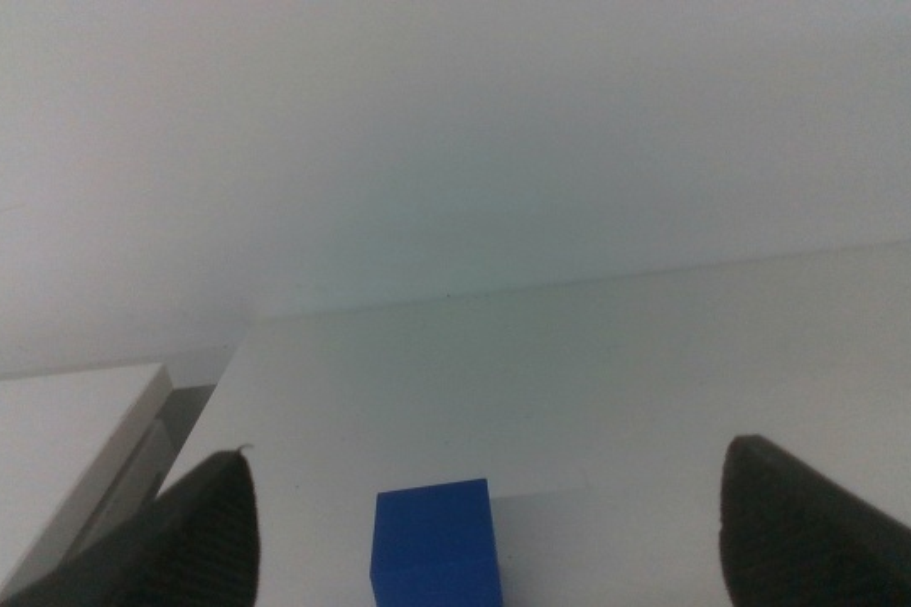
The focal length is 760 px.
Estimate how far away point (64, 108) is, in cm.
57.5
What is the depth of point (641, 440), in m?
0.440
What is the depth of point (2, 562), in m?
0.415
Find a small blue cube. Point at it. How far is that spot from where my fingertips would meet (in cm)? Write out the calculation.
Where the fingertips would meet: at (496, 490), depth: about 11.9 cm
Small blue cube: at (432, 555), depth: about 30.6 cm
Forward = object depth - fingertip depth = 30.6 - 11.9 = 18.7 cm
Right of the fingertips: about -2.0 cm
Down from the fingertips: about 7.1 cm
Distance = sqrt(forward^2 + right^2 + down^2) = sqrt(18.7^2 + (-2.0)^2 + 7.1^2) = 20.1 cm
